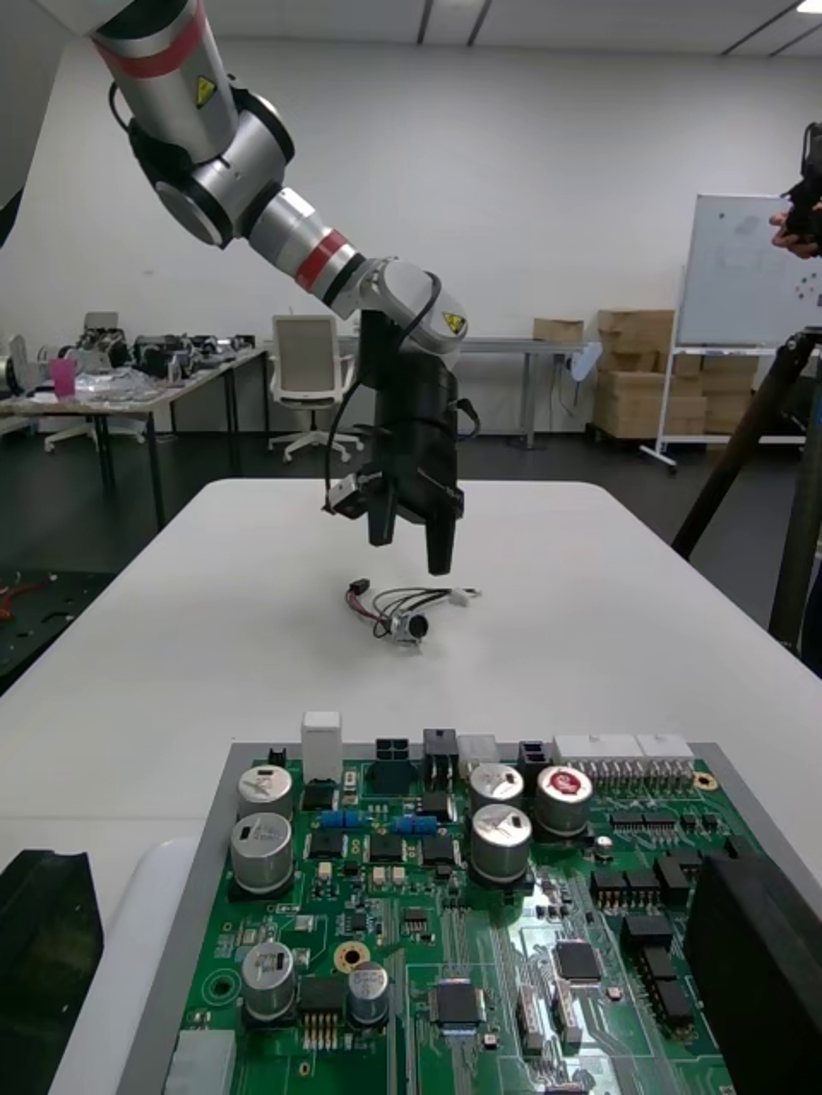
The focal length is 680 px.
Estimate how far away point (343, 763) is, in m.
0.249
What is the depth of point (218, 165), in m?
0.599
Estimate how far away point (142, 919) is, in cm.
22.6
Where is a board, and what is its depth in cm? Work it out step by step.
Location: (735, 279)
Opposite edges: (748, 345), (750, 197)
Size in pixels = sqrt((750 - 748)^2 + (345 - 197)^2) = 148 px
Real size: about 85.1 cm
Depth = focal length * real size / size in pixels = 680 * 85.1 / 148 = 391.0 cm
